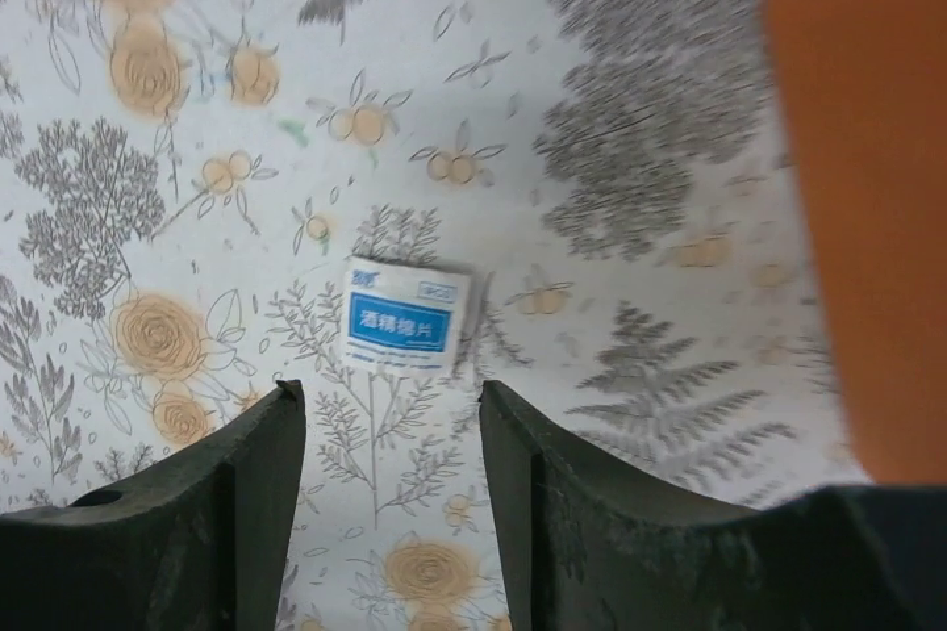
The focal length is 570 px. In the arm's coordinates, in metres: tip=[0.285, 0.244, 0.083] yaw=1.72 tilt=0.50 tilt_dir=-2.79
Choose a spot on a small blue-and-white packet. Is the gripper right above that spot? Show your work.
Small blue-and-white packet: at (407, 316)
Spot straight below the gripper: (414, 294)
Error right in the image ≈ -0.003 m
Error up in the image ≈ -0.009 m
Image right, in the arm's axes = (cos(yaw), sin(yaw)) = (cos(1.72), sin(1.72)) = (-0.149, 0.989)
Image up, in the arm's axes = (-sin(yaw), cos(yaw)) = (-0.989, -0.149)
Move = error right * image right + error up * image up = -0.003 * (-0.149, 0.989) + (-0.009) * (-0.989, -0.149) = (0.009, -0.002) m
Target = tip + move = (0.285, 0.244) + (0.009, -0.002) = (0.294, 0.242) m
Length of the move = sqrt(0.009^2 + (-0.002)^2) = 0.009 m
Lined up (within 0.02 m)? 0.009 < 0.02, so yes
